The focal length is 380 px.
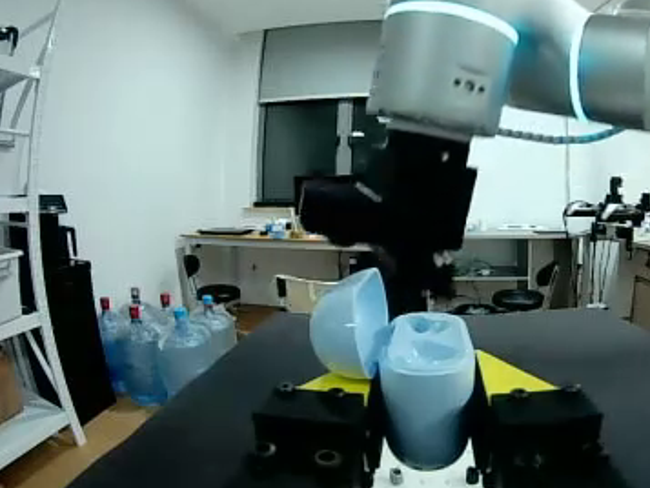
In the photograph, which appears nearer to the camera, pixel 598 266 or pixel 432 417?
pixel 432 417

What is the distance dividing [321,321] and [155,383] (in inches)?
72.46

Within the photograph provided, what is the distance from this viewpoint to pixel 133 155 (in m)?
2.164

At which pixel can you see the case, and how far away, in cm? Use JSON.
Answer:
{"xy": [428, 381], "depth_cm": 9.0}

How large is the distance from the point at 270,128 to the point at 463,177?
10.567 feet

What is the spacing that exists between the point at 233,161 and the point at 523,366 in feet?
10.177

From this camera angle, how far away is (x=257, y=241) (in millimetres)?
2419

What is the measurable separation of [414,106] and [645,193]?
2054 mm

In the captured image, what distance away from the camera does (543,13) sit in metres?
0.195

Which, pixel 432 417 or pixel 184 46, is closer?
pixel 432 417

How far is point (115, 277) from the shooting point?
2.042m

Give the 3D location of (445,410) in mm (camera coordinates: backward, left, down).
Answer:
(-90, -29, 44)

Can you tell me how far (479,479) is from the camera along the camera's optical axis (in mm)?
247

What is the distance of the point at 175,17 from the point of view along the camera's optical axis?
2.282 metres

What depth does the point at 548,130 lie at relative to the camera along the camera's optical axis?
98.08 inches

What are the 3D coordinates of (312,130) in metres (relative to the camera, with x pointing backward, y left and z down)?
(-3.164, 0.132, -0.952)

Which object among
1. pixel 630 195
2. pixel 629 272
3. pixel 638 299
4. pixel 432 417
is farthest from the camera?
pixel 630 195

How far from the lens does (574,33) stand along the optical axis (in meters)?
0.196
